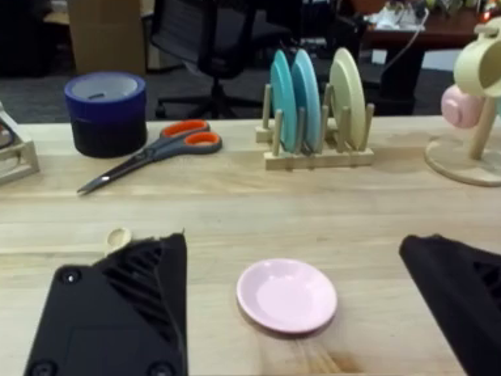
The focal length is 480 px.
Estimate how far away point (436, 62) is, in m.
3.090
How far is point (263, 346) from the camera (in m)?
0.356
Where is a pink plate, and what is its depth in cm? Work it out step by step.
Location: (285, 290)
Edge pixels: (237, 290), (336, 301)
Apparent span = sqrt((336 - 237)^2 + (301 - 290)^2) = 100 px
Actual span ≈ 7.8 cm
Depth = focal length * actual span / apparent span = 480 * 7.8 / 100 = 37.4 cm
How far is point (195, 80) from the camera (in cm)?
299.1
